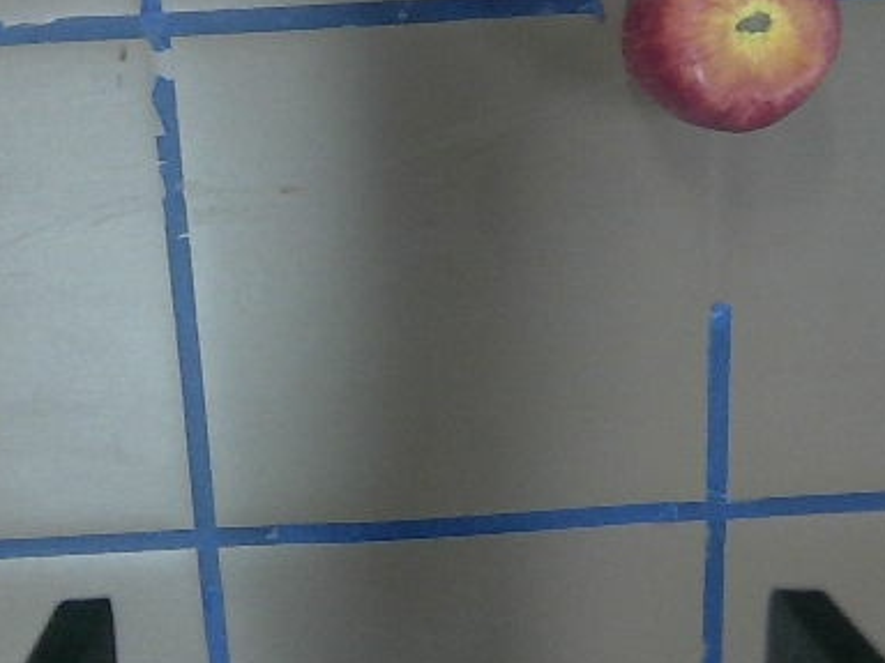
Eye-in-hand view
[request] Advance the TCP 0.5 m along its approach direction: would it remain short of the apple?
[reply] no
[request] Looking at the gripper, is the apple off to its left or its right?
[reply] right
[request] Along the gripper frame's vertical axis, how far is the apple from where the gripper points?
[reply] up: 0.107 m
